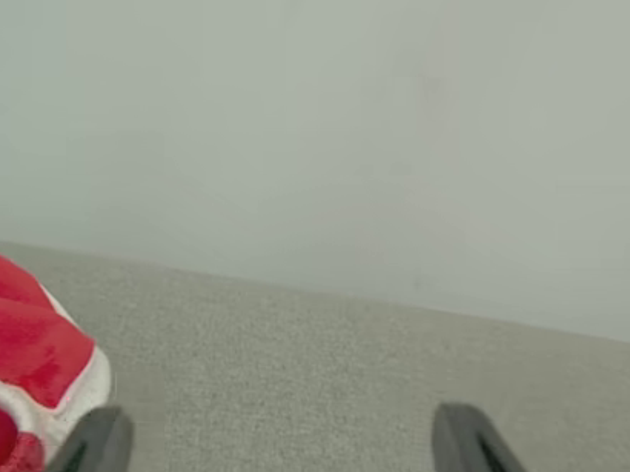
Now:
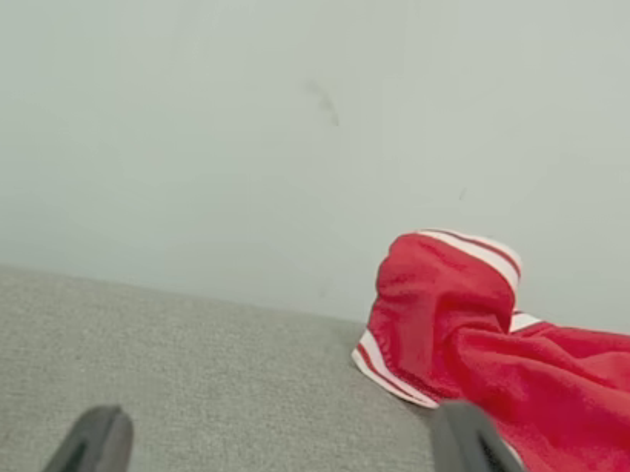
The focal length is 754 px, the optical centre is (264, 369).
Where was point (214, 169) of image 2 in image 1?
[310, 158]
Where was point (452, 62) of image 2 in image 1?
[564, 40]
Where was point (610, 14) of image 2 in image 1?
out of view
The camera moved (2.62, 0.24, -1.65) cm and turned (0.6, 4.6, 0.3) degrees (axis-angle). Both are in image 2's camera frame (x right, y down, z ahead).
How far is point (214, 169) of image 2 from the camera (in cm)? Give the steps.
Same point in image 1: (310, 158)
Lens distortion: small
With the camera's turn undone = (310, 158) rotated by (-0.6, -4.6, -0.3) degrees = (248, 167)
Shift in x = 248 - 214 = 34 px
Pixels from centre = 248 - 264 = -16 px
Depth = (focal length · move right - pixels from centre · move ahead) / shift = (754 · 2.62 - (-16) · (-1.65)) / 34 = (1975.48 - 26.4) / 34 = 1949.08 / 34 = 57.3 cm
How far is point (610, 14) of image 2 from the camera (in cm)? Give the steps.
Same point in image 1: out of view, so can't triangulate
Estimated depth ≈ 53.6 cm
